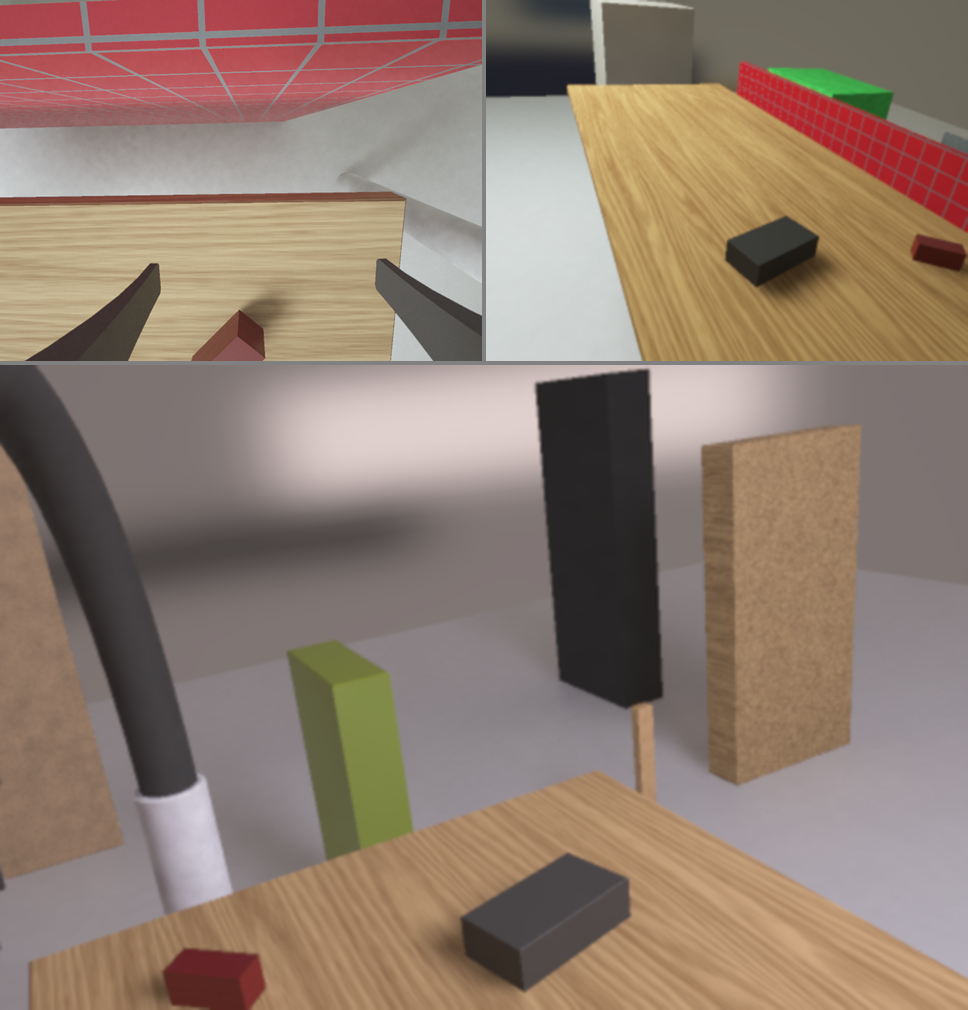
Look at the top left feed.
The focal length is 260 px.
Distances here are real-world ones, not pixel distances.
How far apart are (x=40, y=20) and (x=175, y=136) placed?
3.459 feet

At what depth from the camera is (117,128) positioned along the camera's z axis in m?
1.149

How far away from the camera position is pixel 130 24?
11.6 centimetres

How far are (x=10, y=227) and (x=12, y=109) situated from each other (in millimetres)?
211

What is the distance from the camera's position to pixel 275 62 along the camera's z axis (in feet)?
0.484

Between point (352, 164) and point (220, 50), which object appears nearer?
point (220, 50)

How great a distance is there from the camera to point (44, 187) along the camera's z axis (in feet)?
3.971

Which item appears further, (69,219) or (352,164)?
(352,164)

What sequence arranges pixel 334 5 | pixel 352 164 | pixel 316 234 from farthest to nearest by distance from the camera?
pixel 352 164 → pixel 316 234 → pixel 334 5

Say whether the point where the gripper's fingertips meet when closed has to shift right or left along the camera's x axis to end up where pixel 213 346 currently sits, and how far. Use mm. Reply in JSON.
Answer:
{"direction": "left", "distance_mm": 38}

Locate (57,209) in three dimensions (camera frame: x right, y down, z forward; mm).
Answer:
(-168, 27, 241)

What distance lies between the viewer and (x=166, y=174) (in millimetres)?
1179

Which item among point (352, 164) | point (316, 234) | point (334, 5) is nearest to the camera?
point (334, 5)

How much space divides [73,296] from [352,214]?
0.907 ft

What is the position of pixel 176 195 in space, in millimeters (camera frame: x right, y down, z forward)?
(-64, 15, 260)

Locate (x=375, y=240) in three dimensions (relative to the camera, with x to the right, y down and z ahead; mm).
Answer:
(120, 54, 236)

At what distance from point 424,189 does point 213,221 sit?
1233mm

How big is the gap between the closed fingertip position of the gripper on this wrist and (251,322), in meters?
0.157

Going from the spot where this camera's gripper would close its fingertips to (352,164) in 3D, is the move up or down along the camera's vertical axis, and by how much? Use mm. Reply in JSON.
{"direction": "up", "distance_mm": 112}

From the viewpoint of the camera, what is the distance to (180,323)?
0.259 meters

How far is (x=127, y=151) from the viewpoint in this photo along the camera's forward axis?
1.166 metres

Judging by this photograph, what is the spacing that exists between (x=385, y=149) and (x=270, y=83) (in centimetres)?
109.1

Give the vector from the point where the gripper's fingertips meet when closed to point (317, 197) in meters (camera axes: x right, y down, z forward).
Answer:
(0.059, -0.029, 0.119)

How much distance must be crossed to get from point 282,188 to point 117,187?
0.750 metres

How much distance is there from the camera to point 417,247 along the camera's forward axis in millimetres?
1201

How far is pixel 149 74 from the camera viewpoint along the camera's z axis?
16.8cm

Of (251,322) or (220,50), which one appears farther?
(251,322)
